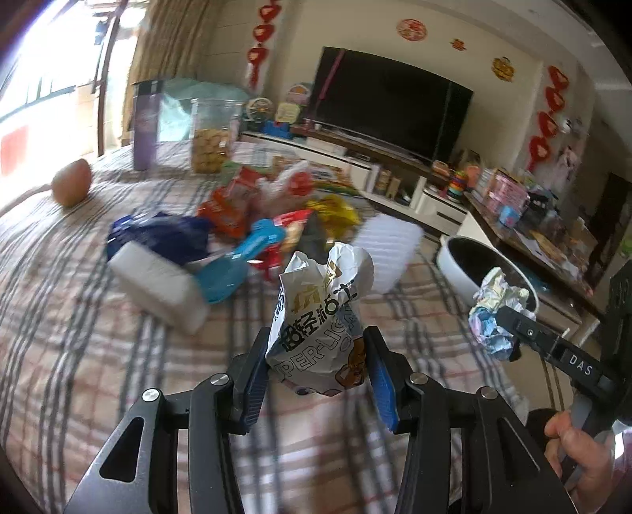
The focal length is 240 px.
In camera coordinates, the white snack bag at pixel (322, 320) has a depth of 3.9 inches.
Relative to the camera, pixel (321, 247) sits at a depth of 8.1 inches.
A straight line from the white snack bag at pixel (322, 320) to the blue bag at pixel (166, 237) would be 5.7 inches long.
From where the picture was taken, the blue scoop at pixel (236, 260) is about 7.8 inches away.
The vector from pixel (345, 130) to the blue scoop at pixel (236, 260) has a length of 71.8 inches.
